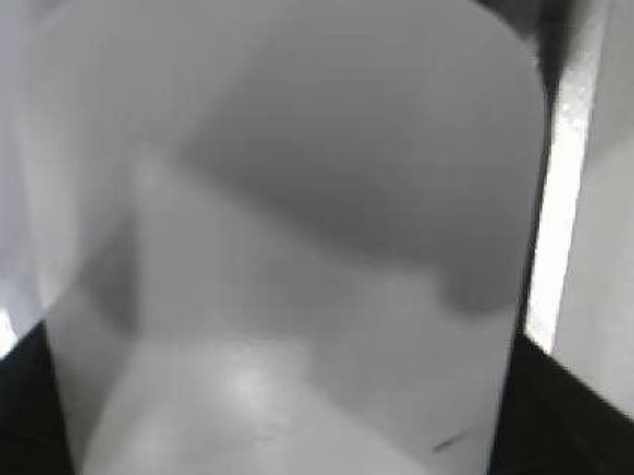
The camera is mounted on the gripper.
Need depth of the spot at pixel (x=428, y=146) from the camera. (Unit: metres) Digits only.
0.083
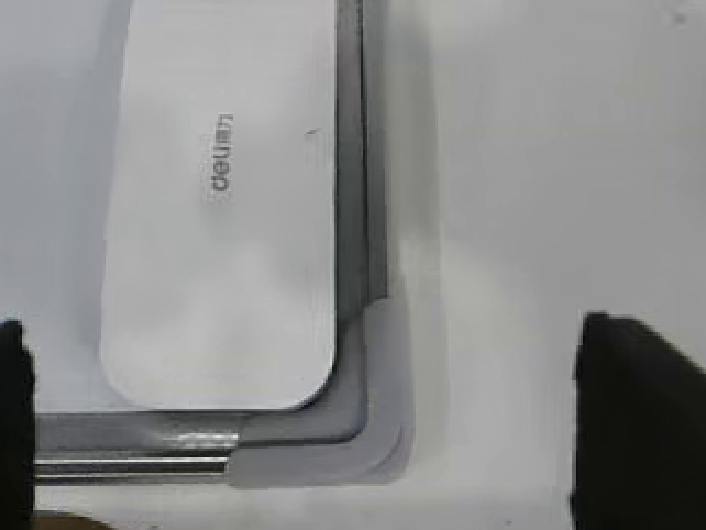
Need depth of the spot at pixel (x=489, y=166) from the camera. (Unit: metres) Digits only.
0.334
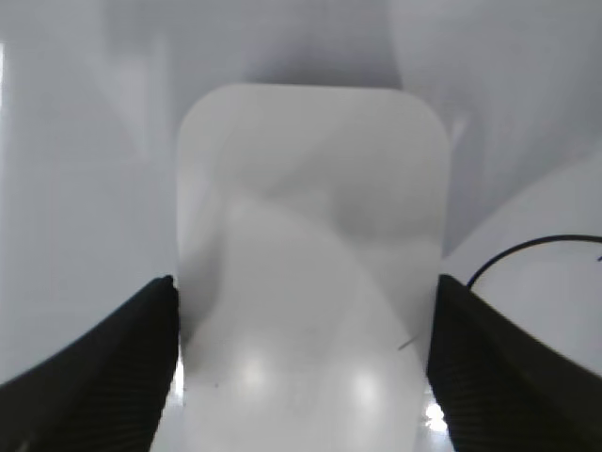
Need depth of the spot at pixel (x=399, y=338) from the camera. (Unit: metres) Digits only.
0.115
